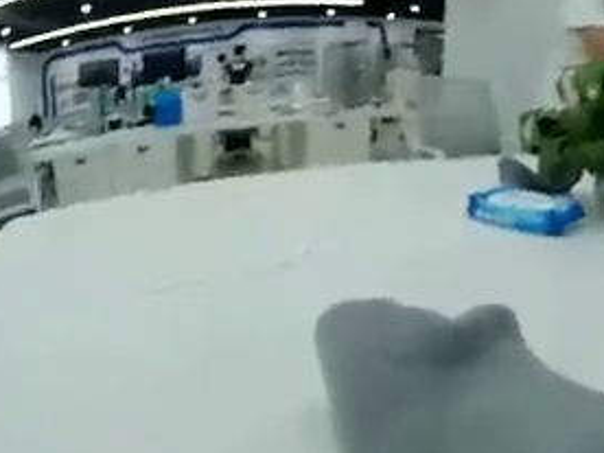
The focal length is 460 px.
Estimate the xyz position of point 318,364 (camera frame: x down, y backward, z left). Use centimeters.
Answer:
(10.9, -36.2, -1.1)

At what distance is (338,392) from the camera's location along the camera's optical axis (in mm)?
238

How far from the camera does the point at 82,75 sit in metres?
5.255

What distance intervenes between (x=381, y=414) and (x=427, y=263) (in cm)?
33.8

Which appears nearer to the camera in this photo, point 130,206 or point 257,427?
point 257,427

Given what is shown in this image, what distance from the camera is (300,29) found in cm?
571.4

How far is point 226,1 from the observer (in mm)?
5502

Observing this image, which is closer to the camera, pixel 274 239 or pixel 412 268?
pixel 412 268

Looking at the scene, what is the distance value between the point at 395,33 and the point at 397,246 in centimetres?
574.0

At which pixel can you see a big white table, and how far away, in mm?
(53,373), 386 mm

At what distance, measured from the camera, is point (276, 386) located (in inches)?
13.37

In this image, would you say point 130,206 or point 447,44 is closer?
point 130,206

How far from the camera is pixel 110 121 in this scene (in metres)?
5.440

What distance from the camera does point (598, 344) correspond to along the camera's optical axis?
0.329 metres

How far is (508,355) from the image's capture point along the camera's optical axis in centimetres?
27.5

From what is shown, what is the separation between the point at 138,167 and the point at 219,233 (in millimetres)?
2109

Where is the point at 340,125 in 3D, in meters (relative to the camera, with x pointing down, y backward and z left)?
(-0.627, -2.867, -0.218)

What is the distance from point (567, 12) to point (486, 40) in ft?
7.436
